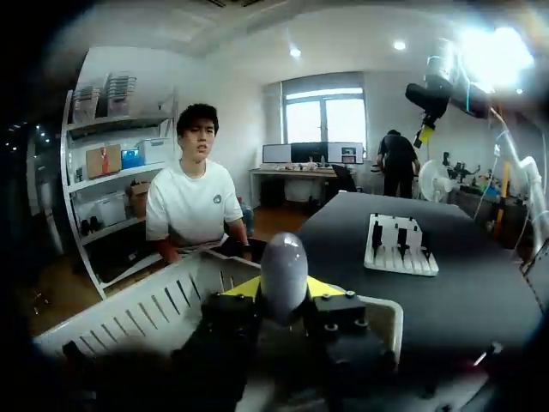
camera depth of point x=340, y=109 (m): 2.77
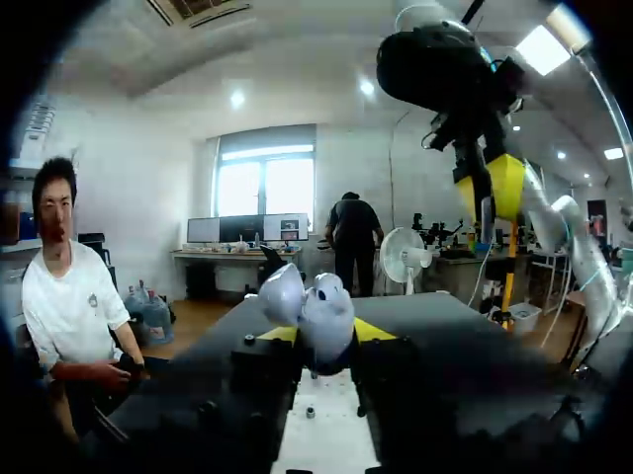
camera depth of point x=323, y=144 (m): 2.80
